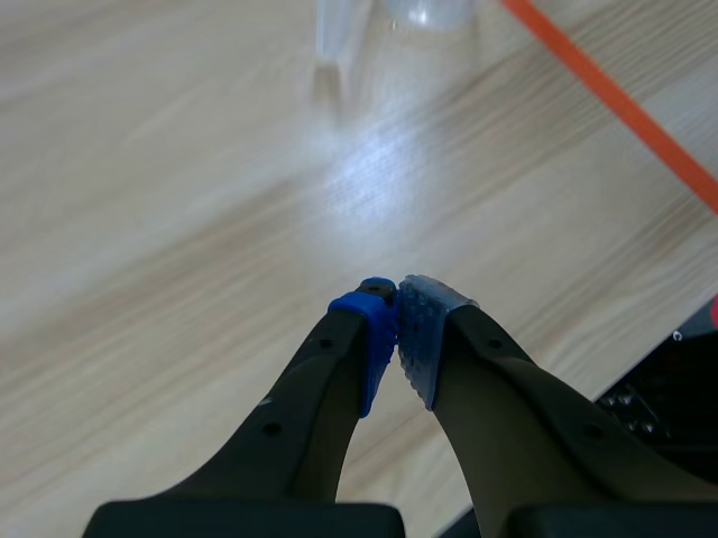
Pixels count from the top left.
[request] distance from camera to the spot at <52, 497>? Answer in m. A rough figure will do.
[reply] 0.20
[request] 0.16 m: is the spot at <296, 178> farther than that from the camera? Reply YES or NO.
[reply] YES.
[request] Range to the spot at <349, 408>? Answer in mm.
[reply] 92
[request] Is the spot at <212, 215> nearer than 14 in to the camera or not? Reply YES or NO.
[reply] YES.
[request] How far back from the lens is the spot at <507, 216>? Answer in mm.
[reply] 267
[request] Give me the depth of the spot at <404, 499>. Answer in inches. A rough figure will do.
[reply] 8
